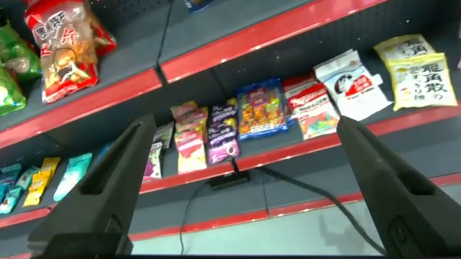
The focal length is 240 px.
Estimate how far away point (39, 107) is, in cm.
60.6
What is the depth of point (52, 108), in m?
0.57
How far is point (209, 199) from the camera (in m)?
1.18
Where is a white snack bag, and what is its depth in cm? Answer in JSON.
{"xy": [348, 80], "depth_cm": 72.1}
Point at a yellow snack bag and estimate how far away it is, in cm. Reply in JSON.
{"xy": [420, 75], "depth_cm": 67.0}
